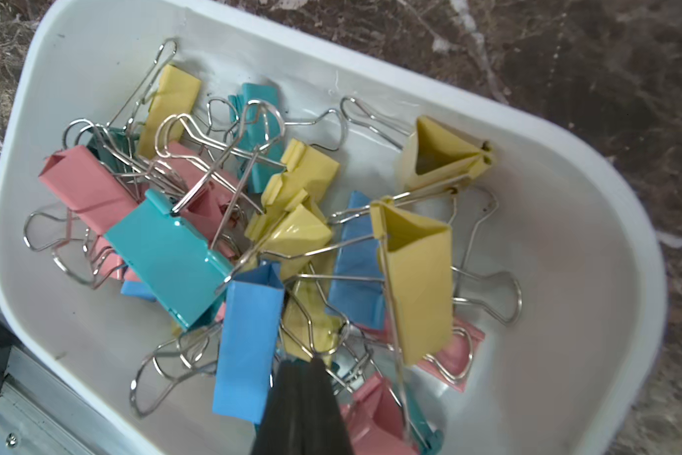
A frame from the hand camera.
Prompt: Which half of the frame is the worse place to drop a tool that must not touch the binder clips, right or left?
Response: Left.

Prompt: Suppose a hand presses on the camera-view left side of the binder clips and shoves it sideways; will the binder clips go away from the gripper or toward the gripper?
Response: Toward the gripper.

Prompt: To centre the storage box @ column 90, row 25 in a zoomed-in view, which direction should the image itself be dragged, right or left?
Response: Right.

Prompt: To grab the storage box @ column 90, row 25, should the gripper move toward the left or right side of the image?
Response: Left.

